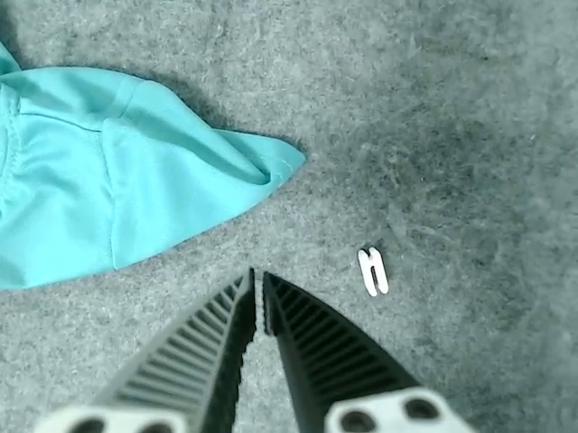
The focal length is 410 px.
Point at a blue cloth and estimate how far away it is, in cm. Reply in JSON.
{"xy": [115, 173], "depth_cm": 17.6}
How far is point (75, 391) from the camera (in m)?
0.205
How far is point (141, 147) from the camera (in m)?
0.169
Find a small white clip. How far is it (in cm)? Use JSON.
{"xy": [370, 262], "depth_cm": 18.5}
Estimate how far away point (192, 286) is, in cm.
19.5
